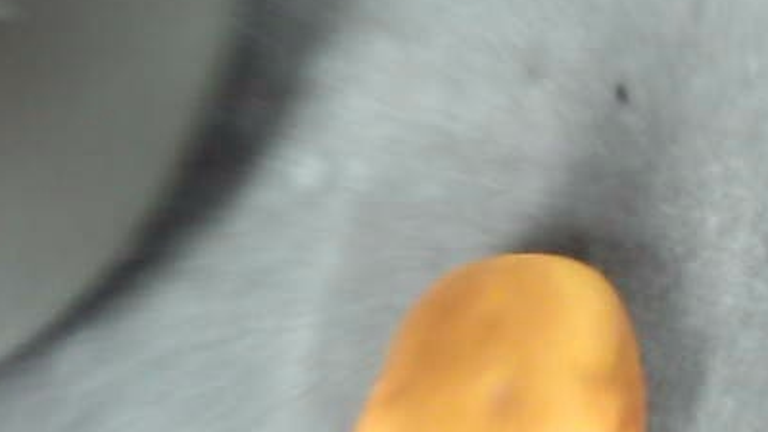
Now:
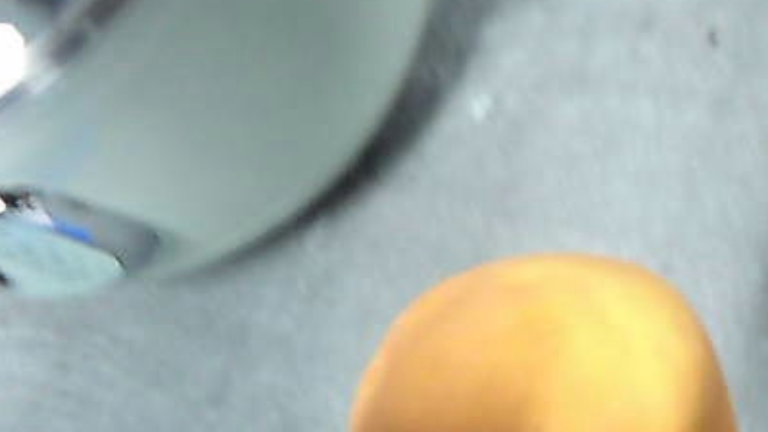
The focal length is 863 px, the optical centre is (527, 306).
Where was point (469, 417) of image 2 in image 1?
moved
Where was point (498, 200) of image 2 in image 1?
[339, 305]
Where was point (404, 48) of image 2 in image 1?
[190, 108]
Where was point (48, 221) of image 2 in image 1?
out of view
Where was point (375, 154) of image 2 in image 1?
[170, 234]
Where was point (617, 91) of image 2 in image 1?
[497, 160]
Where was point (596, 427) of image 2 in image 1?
moved
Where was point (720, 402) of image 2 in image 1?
moved
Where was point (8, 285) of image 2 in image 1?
out of view
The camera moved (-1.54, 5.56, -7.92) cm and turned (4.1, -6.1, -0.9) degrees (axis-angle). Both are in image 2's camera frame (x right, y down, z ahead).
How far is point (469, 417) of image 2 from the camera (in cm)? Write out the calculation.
In image 1: it moved, so can't triangulate
Estimated depth ≈ 9.9 cm
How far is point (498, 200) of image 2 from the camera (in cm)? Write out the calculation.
In image 1: (339, 305)
Lens distortion: small
Without the rotation = (339, 305) rotated by (-4.1, 6.1, 0.9) degrees = (433, 364)
Shift in y = 364 - 200 = 164 px
Pixels from centre = 364 - 306 = 58 px
Depth = (focal length · move down - pixels from centre · move ahead) / shift = (863 · 5.56 - 58 · (-7.92)) / 164 = (4798.28 - (-459.36)) / 164 = 5257.64 / 164 = 32.1 cm
